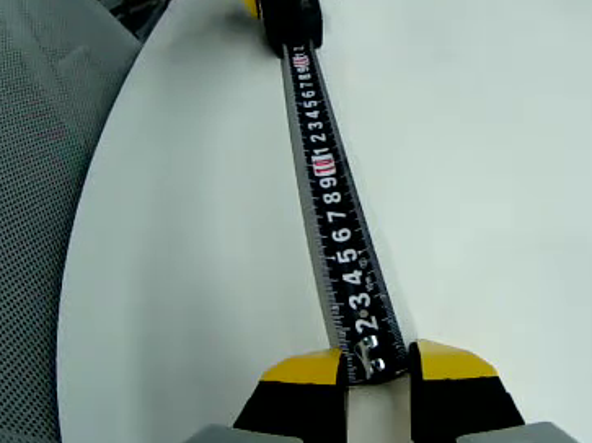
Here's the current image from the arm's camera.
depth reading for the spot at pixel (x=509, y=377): 10.8 cm
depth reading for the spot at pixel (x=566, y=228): 12.9 cm
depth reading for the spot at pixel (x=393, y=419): 11.4 cm
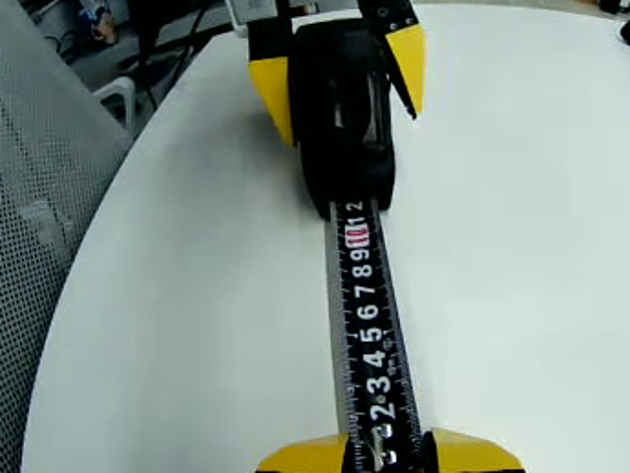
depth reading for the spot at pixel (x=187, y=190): 23.9 cm
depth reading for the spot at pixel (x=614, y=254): 14.9 cm
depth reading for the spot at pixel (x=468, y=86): 27.5 cm
